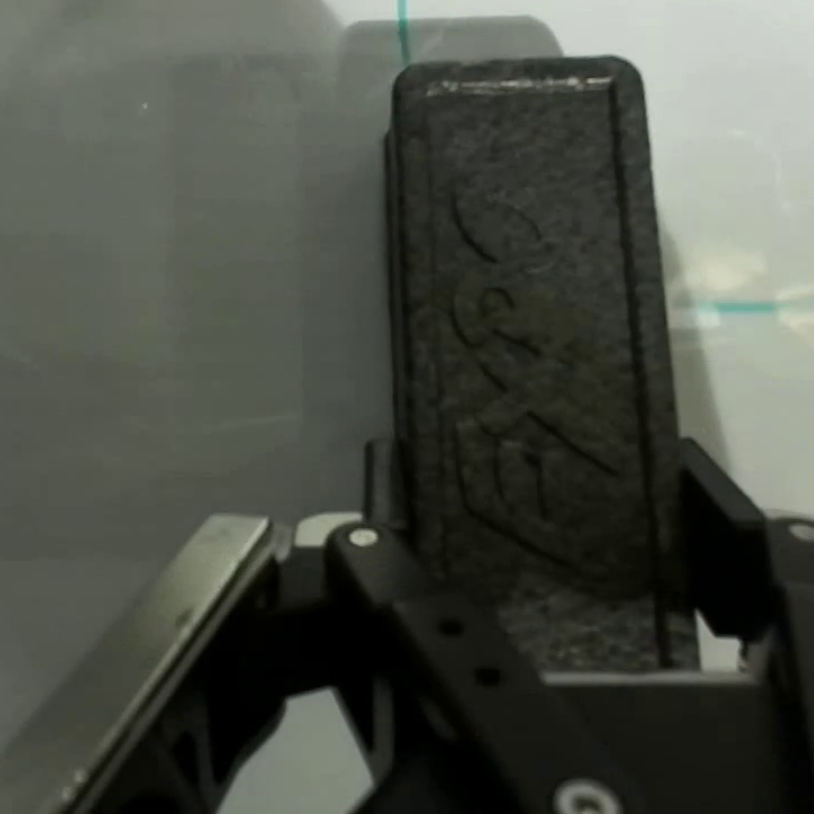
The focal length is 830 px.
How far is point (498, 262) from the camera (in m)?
0.15
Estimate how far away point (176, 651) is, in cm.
9.5
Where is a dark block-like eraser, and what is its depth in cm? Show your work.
Location: (530, 320)
Edges: (397, 378), (670, 355)
Span in pixels = √((670 - 397)² + (378 - 355)²) = 274 px
Real span ≈ 5.0 cm
Depth = focal length × real span / span in pixels = 830 × 5.0 / 274 = 15.1 cm
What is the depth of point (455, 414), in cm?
14.9
